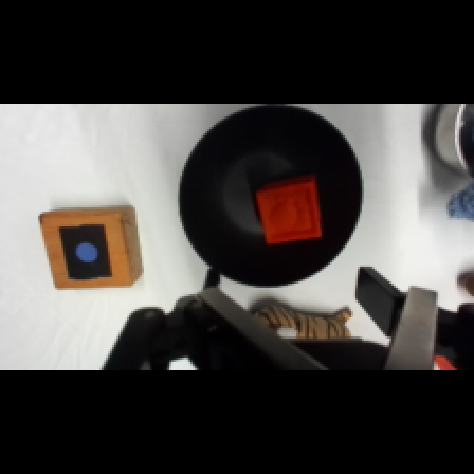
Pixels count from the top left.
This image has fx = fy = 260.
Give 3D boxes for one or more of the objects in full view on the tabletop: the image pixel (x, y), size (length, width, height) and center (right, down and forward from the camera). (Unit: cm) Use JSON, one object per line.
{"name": "wooden block", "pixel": [85, 248], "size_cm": [9.4, 8.9, 3.8], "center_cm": [-16.4, 1.0, 30.1]}
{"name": "black bowl", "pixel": [254, 147], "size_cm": [17.3, 17.0, 6.3], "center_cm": [3.2, -4.1, 27.8]}

